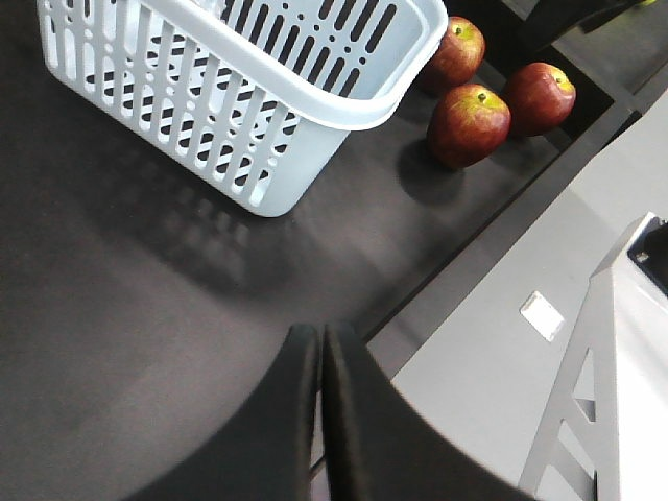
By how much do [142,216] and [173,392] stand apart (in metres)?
0.13

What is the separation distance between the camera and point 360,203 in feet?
1.50

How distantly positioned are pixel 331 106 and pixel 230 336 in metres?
0.17

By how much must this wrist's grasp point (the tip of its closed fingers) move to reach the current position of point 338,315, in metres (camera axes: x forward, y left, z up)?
(0.264, -0.010, -0.035)

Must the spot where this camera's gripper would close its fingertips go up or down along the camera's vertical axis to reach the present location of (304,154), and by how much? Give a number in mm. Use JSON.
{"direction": "up", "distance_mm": 78}

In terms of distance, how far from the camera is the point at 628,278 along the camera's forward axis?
0.42 metres

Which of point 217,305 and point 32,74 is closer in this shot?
point 217,305

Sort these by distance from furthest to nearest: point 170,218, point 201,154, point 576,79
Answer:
point 576,79 > point 201,154 > point 170,218

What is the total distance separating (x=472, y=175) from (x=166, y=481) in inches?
20.46

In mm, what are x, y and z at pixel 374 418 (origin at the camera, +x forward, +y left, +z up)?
(77, -7, -28)

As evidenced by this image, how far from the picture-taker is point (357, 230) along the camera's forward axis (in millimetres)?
440

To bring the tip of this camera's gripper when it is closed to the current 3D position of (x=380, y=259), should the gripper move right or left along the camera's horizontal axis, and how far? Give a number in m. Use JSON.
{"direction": "right", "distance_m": 0.046}

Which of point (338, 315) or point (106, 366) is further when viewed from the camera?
point (338, 315)

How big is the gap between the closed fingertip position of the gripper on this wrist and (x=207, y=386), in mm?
221

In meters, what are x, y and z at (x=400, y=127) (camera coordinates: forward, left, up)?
(0.543, -0.079, 0.106)

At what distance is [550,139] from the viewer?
0.64m

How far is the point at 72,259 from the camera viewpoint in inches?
12.89

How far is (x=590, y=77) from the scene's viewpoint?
2.045 feet

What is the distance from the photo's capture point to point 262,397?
83mm

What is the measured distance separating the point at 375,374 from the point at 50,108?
14.99 inches

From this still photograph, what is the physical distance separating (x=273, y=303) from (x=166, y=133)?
152 mm

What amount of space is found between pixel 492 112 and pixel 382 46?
126mm

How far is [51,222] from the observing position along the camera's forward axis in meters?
0.34

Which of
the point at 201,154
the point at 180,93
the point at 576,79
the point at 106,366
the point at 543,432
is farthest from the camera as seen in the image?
the point at 576,79

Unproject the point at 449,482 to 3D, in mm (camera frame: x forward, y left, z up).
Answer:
(61, -14, -30)

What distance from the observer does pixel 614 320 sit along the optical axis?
40.5cm

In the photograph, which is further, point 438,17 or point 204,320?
point 438,17
